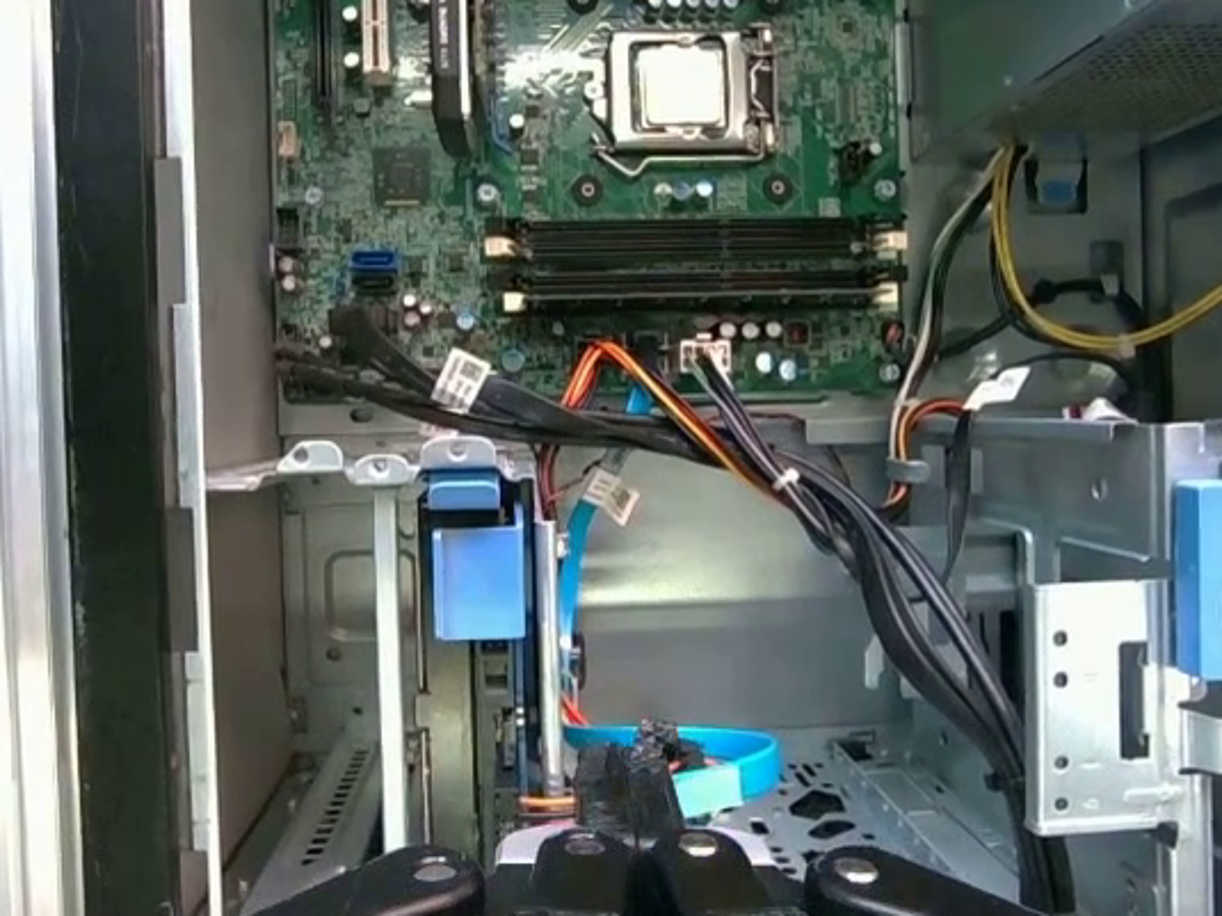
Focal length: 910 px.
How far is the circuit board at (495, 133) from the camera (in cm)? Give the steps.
Physical size ≈ 24.4 cm
Edges: (277, 133), (896, 133)
Size in pixels = 896 - 277 = 619 px
Depth = focal length · physical size / size in pixels = 910 · 24.4 / 619 = 35.9 cm
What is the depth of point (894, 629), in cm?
26.1
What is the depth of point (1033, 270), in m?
0.375
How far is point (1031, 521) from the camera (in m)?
0.276
